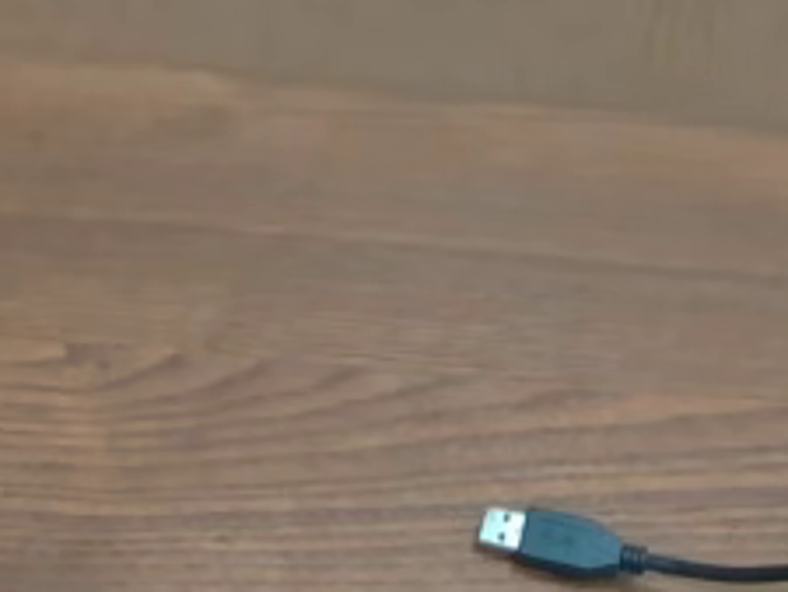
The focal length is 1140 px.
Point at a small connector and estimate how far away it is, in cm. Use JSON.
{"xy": [562, 544], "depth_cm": 32.8}
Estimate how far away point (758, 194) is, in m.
0.56
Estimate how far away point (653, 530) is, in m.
0.35
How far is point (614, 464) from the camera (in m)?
0.37
